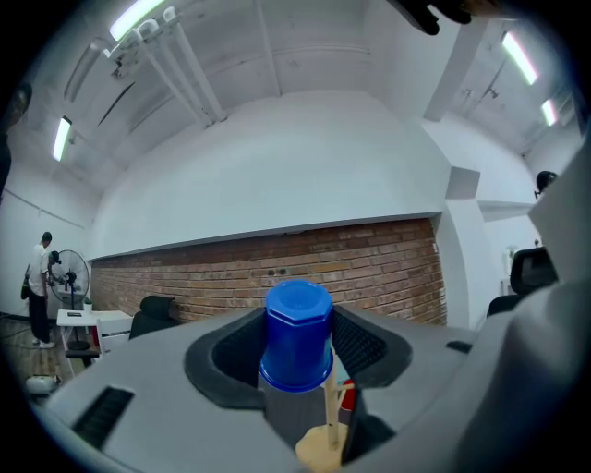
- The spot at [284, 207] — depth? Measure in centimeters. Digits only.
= 77.1
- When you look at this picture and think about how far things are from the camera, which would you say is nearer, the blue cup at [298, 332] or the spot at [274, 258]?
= blue cup at [298, 332]
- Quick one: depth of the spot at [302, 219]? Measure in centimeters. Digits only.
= 73.9
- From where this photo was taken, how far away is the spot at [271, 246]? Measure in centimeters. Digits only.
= 85.9
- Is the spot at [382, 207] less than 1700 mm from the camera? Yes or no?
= Yes
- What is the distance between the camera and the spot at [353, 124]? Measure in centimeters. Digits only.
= 91.4
